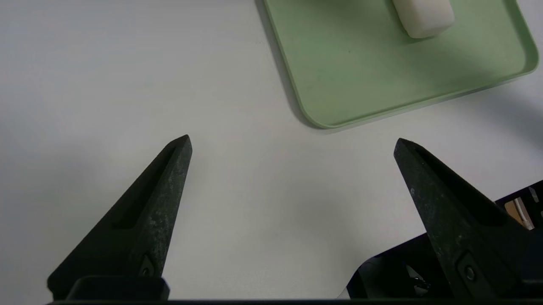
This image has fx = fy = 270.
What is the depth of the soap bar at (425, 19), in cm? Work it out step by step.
Real size ≈ 6.7 cm
Endpoints: (400, 19), (454, 19)
Apparent size = 454 - 400 = 54 px
Distance = focal length · real size / apparent size = 270 · 6.7 / 54 = 33.5 cm
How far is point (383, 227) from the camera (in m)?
0.298
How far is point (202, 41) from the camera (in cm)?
28.8
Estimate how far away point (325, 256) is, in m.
0.277
